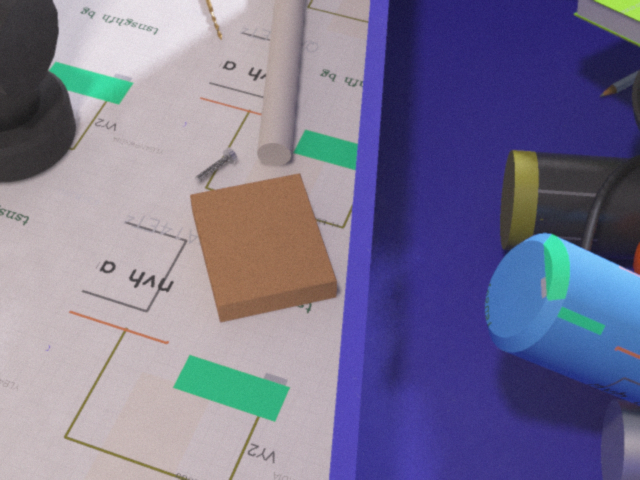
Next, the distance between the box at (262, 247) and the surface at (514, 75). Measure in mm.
Around 268 mm.
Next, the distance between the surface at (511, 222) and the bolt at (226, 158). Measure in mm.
Around 217 mm.
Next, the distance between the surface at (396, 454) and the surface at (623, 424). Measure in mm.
Around 134 mm.
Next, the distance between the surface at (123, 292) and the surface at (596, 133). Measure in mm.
Around 371 mm.
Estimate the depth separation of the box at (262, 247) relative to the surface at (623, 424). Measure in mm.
Looks like 121 mm.
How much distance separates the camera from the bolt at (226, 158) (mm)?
The bolt at (226, 158) sits about 778 mm away.
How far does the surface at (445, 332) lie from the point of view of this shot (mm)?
The camera is 693 mm from the surface at (445, 332).
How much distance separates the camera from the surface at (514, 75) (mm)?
Estimated at 842 mm.
